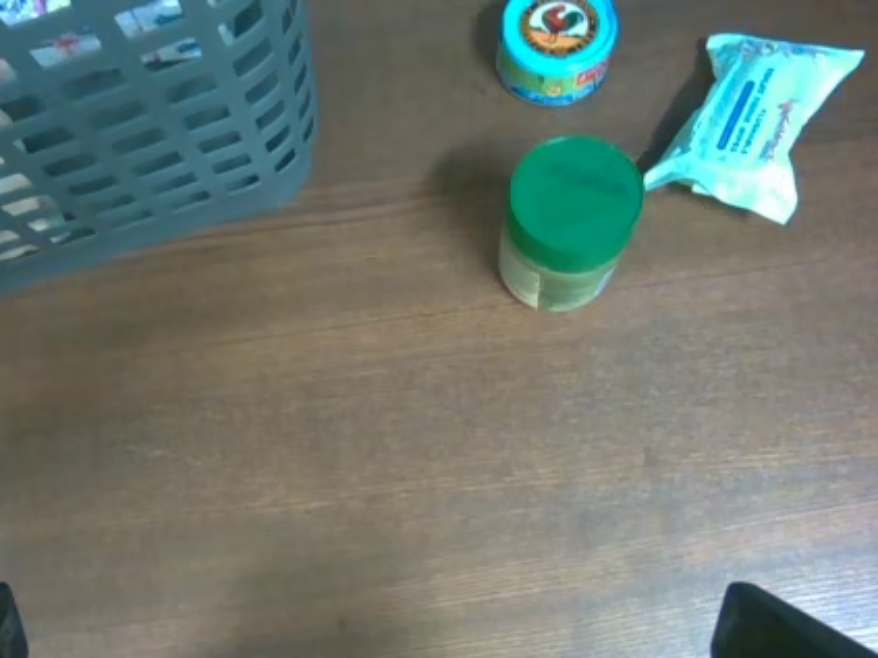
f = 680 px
Operator: If I pad the canvas so the green-lidded jar ends up centred, which side needs the extra padding, left or right?
Robot: Right
Operator: In the camera's image, would moving the white-blue pouch straight to the right head it toward the green-lidded jar?
Robot: No
Operator: In normalised coordinates running from -1 at the right edge to +1 at the left edge, is the white-blue pouch's horizontal coordinate negative or positive?
Robot: Negative
